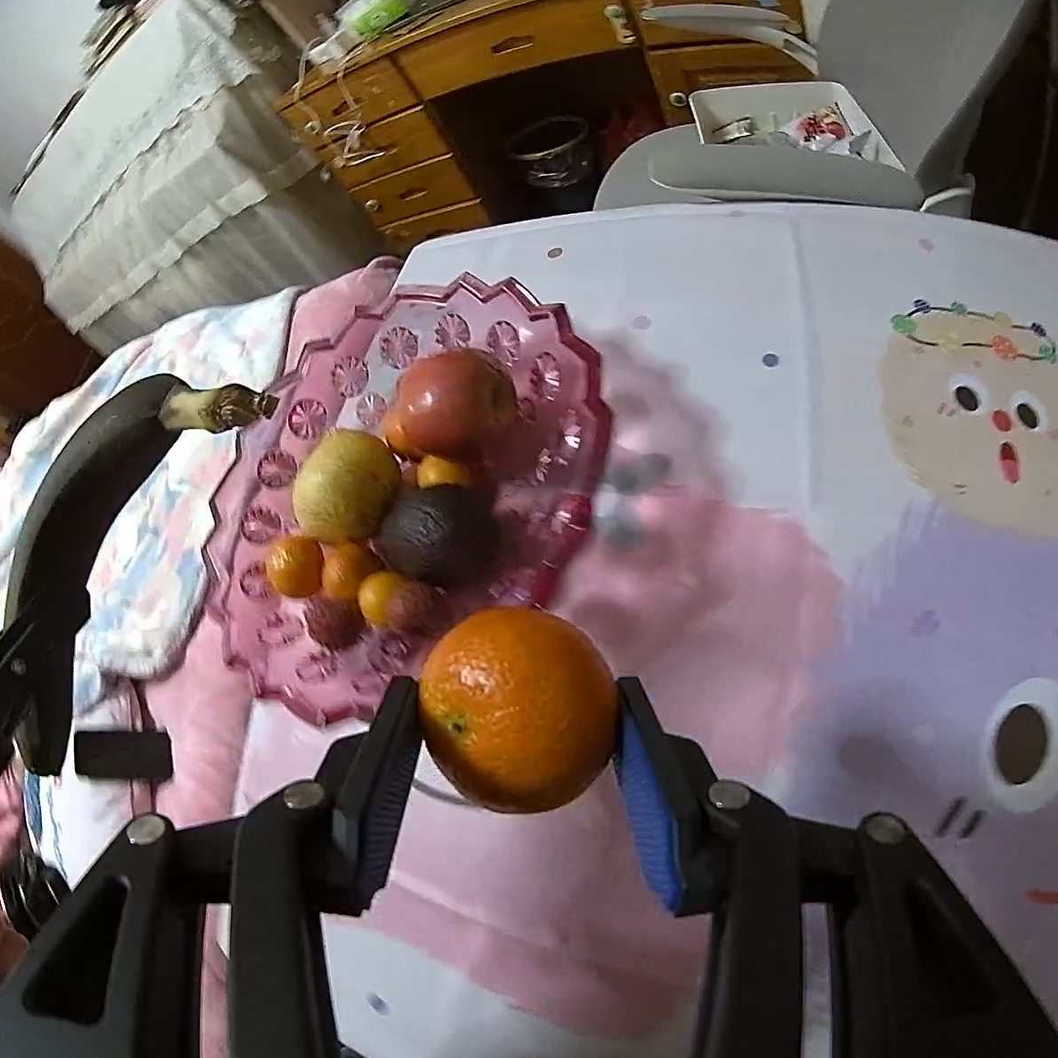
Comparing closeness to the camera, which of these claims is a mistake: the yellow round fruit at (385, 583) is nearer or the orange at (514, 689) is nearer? The yellow round fruit is nearer
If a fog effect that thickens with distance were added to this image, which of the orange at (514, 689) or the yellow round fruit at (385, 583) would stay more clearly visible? The orange
